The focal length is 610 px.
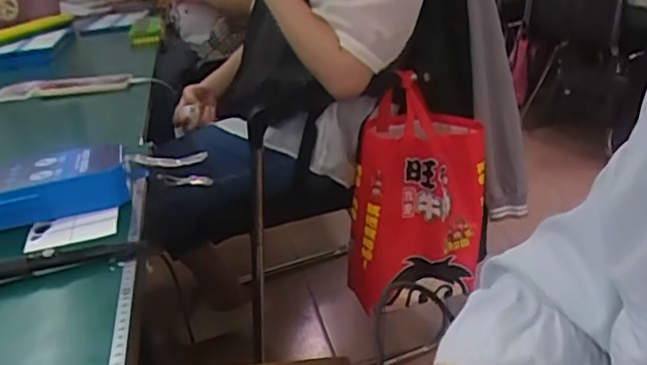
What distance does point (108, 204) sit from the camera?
644mm

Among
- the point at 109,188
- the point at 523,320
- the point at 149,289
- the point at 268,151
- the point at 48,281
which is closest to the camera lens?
the point at 523,320

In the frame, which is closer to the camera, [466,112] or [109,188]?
[109,188]

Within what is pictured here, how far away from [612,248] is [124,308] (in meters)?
0.35

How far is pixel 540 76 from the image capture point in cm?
249.9

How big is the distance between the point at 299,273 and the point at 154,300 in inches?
17.17

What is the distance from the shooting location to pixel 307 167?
1.13 m

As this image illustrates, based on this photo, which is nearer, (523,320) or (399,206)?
(523,320)

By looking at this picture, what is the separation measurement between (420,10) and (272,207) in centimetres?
44.5

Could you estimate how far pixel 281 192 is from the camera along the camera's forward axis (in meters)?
1.11

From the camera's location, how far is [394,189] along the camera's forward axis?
1.14m

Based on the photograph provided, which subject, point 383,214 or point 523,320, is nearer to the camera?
point 523,320

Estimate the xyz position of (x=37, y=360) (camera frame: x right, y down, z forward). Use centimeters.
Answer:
(-20.1, 12.5, 42.8)

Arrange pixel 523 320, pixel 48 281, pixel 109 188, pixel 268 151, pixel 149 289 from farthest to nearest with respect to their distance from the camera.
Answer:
pixel 149 289 > pixel 268 151 > pixel 109 188 > pixel 48 281 > pixel 523 320

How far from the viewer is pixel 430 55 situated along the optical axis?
112.6 centimetres

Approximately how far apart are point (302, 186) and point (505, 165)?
0.41 m

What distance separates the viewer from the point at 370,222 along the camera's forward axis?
1155 millimetres

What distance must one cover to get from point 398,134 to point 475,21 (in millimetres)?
252

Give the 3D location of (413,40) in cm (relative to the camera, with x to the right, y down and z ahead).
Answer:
(16.2, -25.6, 110.1)

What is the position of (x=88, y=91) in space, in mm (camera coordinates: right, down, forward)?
(-489, -189, 1268)

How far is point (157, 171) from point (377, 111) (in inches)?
20.39

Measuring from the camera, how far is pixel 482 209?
1219 millimetres

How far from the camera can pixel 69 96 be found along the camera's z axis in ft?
4.26
